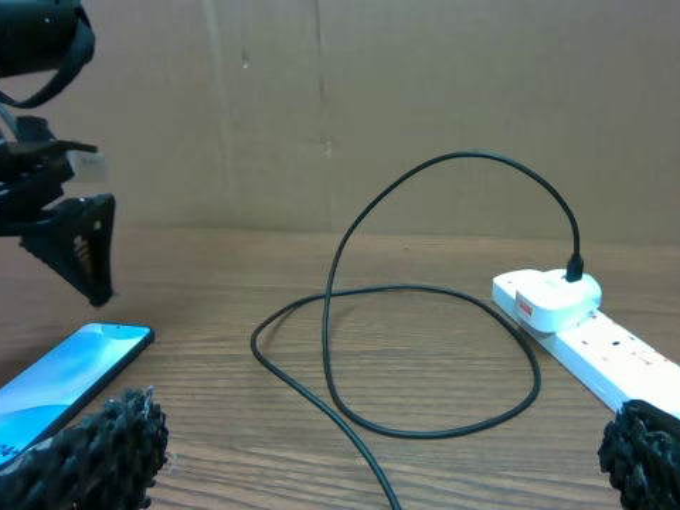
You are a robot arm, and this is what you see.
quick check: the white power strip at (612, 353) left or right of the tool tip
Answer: right
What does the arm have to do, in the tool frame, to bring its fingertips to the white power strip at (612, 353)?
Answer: right by 6.6 in, then down by 5.9 in, then forward by 8.8 in
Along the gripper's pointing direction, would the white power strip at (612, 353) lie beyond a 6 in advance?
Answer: yes
